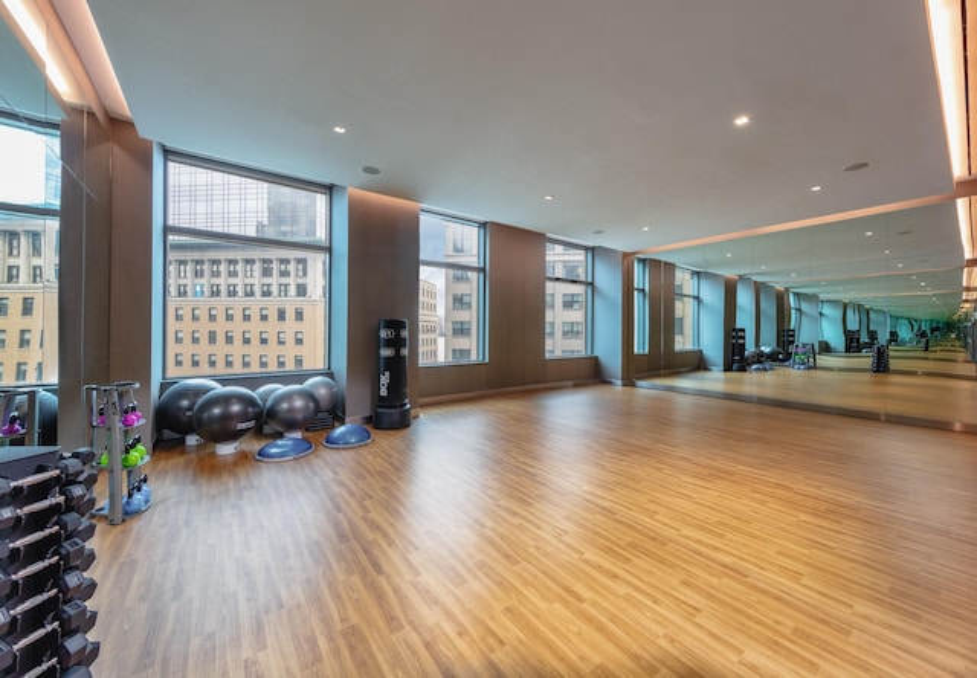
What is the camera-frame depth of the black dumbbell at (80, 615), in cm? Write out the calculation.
Opposite edges: (59, 615), (97, 615)
True size parallel to the image plane: about 12.9 cm
Size in the image = 97 - 59 = 38 px
Focal length: about 390 px
Depth = focal length * true size / size in the image = 390 * 12.9 / 38 = 132.4 cm
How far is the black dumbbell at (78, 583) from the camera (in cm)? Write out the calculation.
Opposite edges: (60, 584), (97, 584)
True size parallel to the image plane: about 12.8 cm
Size in the image = 97 - 60 = 37 px
Depth = focal length * true size / size in the image = 390 * 12.8 / 37 = 134.9 cm
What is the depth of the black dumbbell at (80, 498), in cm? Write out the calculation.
Opposite edges: (64, 500), (95, 500)
True size parallel to the image plane: about 11.1 cm
Size in the image = 95 - 64 = 31 px
Depth = focal length * true size / size in the image = 390 * 11.1 / 31 = 139.6 cm
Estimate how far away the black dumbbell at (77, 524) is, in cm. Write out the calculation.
Opposite edges: (59, 525), (95, 525)
True size parallel to the image plane: about 12.6 cm
Size in the image = 95 - 59 = 36 px
Depth = focal length * true size / size in the image = 390 * 12.6 / 36 = 136.5 cm
